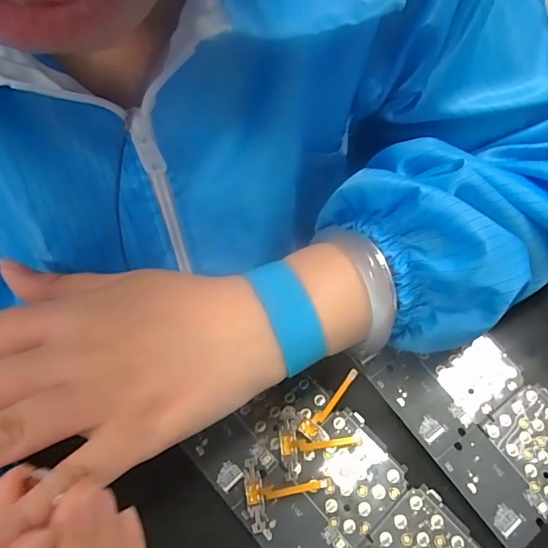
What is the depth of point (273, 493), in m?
0.23
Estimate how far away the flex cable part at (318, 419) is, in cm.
25.0
